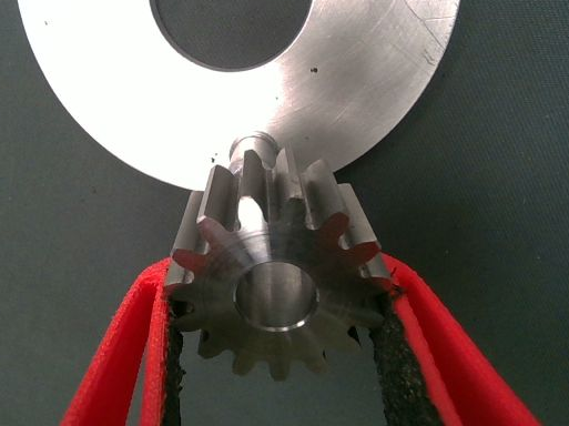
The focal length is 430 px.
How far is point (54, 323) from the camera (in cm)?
18.1
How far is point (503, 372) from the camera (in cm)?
17.3
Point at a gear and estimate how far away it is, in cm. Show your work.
Position in the image: (278, 279)
Endpoints: (220, 166), (319, 371)
Apparent span = √((319 − 220)² + (371 − 166)²) = 228 px
Actual span ≈ 4.7 cm
Distance = focal length × actual span / apparent span = 430 × 4.7 / 228 = 8.9 cm
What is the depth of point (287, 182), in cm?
8.0
